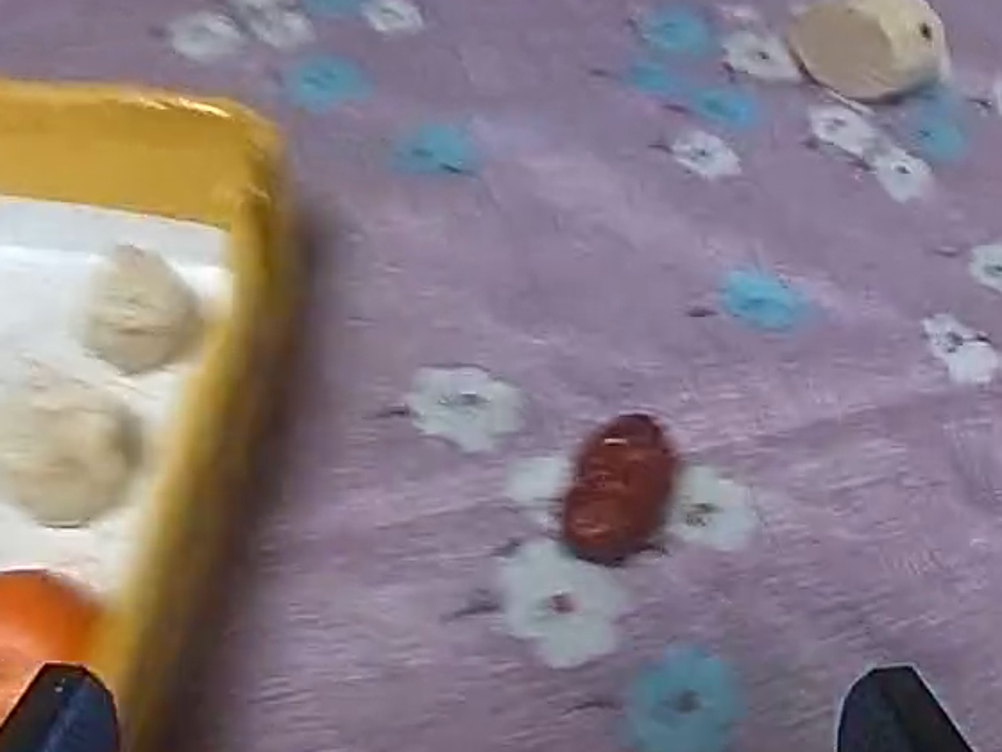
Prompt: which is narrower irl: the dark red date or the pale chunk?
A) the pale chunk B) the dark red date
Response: B

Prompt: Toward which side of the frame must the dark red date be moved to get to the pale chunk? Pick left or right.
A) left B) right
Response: B

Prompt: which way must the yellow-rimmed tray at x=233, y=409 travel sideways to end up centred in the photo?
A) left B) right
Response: B

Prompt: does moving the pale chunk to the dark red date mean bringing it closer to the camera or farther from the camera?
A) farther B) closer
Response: B

